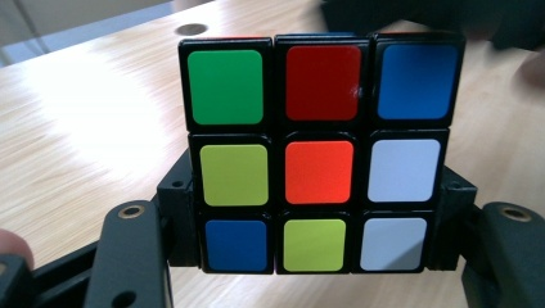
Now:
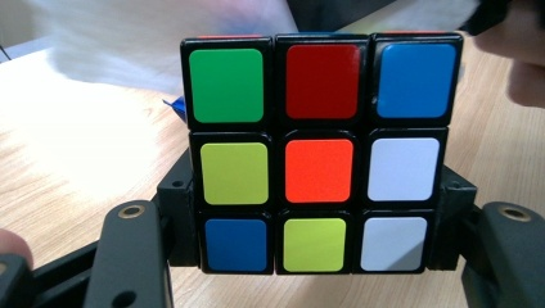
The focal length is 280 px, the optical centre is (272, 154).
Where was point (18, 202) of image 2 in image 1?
[65, 187]
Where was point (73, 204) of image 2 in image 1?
[114, 193]
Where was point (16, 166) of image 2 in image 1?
[61, 153]
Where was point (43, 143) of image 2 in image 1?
[85, 133]
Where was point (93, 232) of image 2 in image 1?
hidden
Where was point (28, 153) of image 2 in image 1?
[72, 142]
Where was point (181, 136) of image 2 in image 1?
hidden
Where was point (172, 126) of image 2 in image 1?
hidden
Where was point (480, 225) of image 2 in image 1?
on the gripper
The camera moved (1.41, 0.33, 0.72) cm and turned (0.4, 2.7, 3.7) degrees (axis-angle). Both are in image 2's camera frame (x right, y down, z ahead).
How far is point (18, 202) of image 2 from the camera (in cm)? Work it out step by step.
Match in image 1: (65, 187)
Lens distortion: small
Without the rotation = (65, 187) rotated by (-0.4, -2.7, -3.7) degrees = (46, 204)
Disparity in x = 46 − 18 = 28 px
Pixels from centre = 46 − 272 = -226 px
Depth = (focal length × move right − pixels from centre × move ahead) / disparity = (280 × 1.41 − (-226) × 0.72) / 28 = (394.8 − (-162.72)) / 28 = 557.52 / 28 = 19.9 cm
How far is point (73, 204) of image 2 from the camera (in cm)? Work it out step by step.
Match in image 1: (114, 193)
Lens distortion: small
Without the rotation = (114, 193) rotated by (-0.4, -2.7, -3.7) degrees = (99, 207)
Disparity in x = 99 − 73 = 26 px
Pixels from centre = 99 − 272 = -173 px
Depth = (focal length × move right − pixels from centre × move ahead) / disparity = (280 × 1.41 − (-173) × 0.72) / 26 = (394.8 − (-124.56)) / 26 = 519.36 / 26 = 20.0 cm
